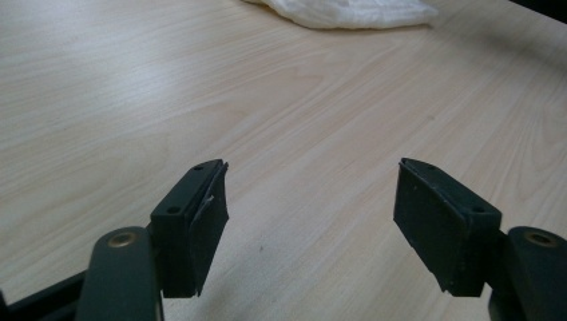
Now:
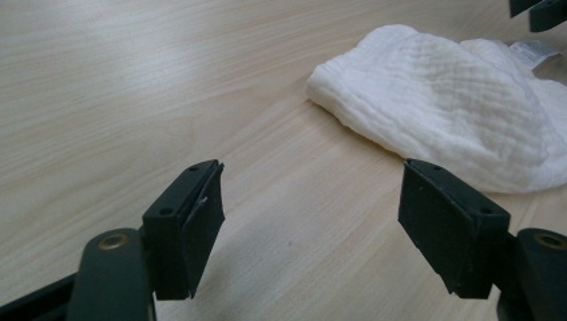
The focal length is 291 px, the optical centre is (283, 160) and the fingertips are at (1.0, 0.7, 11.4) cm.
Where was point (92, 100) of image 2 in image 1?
[68, 121]
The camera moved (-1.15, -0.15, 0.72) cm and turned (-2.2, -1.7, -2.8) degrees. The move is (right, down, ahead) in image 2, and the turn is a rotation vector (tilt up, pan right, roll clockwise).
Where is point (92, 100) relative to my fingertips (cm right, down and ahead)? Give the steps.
Match in image 1: (68, 121)
Lens distortion: small, but the point shifts too little to triangulate reliably
Estimated depth ≈ 17.1 cm
Right of the camera = (x − centre x) × depth / focal length = (92 − 283) × 17.1 / 291 = -11.2 cm
Down from the camera = (y − centre y) × depth / focal length = (100 − 160) × 17.1 / 291 = -3.5 cm
Offset = (right, down, depth) − fingertips = (-11.2, -3.5, 17.1) − (1.0, 0.7, 11.4) = (-12.2, -4.2, 5.7) cm
Between the fingers? no
